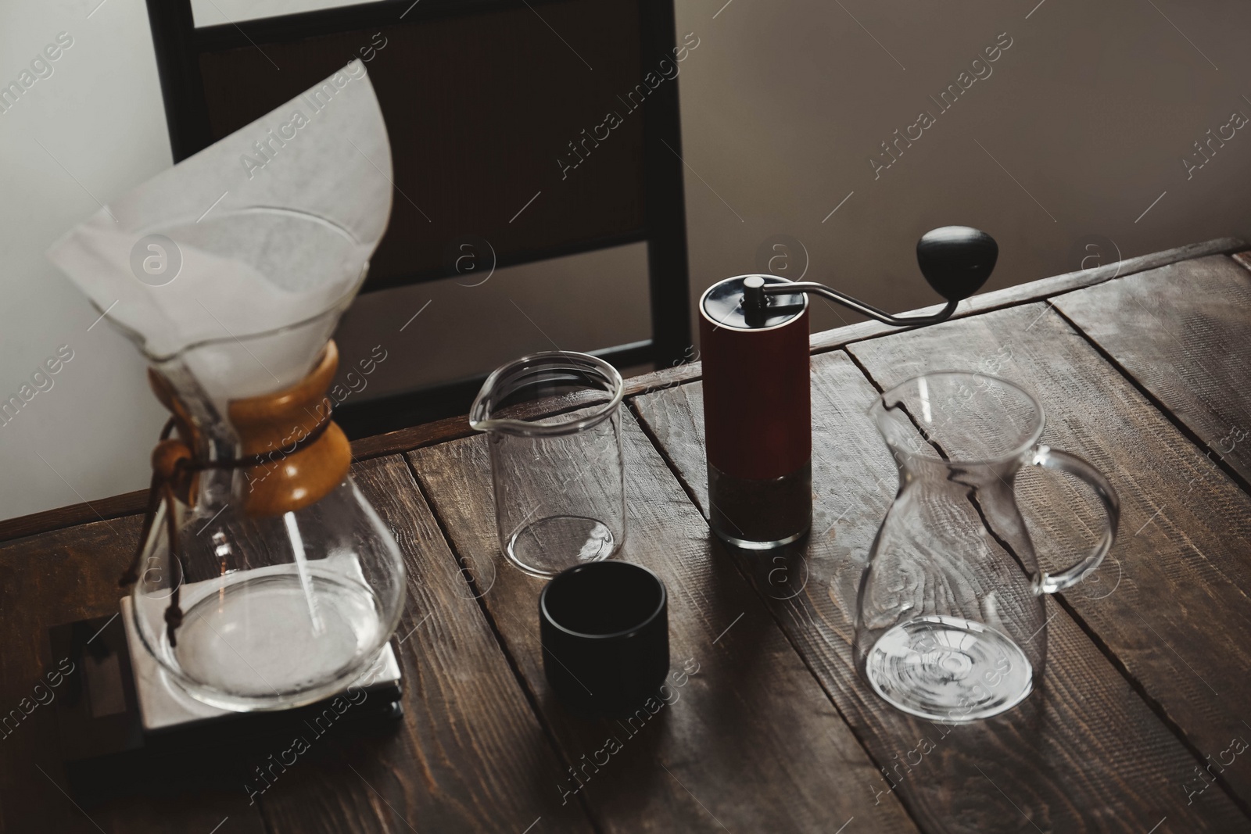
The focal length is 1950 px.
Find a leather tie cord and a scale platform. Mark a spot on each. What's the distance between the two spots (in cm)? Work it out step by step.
Leather tie cord: pixel (170, 500), depth ≈ 83.4 cm
Scale platform: pixel (172, 721), depth ≈ 88.4 cm
Difference across the image ≈ 10.3 cm
Depth difference = 88.4 − 83.4 = 5.0 cm
Straight-line distance = √(difference across the image² + depth difference²) = √(10.3² + 5.0²) = 11.4 cm
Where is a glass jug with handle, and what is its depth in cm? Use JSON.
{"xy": [961, 552], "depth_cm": 88.1}
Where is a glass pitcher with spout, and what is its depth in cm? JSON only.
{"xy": [258, 469], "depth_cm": 81.9}
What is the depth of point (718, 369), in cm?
95.6
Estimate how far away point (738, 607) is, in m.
0.98
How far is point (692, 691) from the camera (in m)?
0.93
